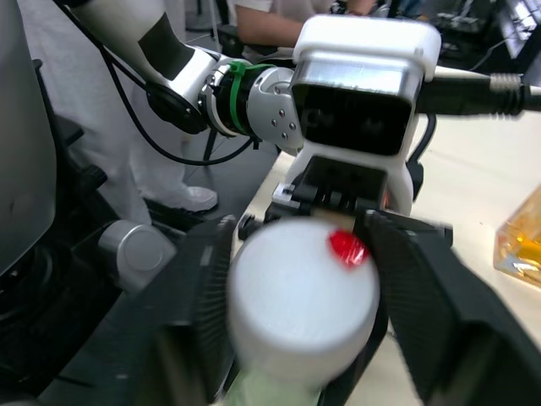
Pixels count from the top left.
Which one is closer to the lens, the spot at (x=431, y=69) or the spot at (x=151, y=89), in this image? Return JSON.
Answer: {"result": "spot at (x=431, y=69)"}
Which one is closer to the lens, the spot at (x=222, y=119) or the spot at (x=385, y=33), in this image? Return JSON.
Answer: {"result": "spot at (x=385, y=33)"}
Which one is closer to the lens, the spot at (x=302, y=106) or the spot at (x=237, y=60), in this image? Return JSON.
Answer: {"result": "spot at (x=302, y=106)"}
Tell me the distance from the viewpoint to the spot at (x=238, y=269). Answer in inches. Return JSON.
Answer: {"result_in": 3.4}
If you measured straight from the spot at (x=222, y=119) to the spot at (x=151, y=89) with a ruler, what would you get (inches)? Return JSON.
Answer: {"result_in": 2.8}
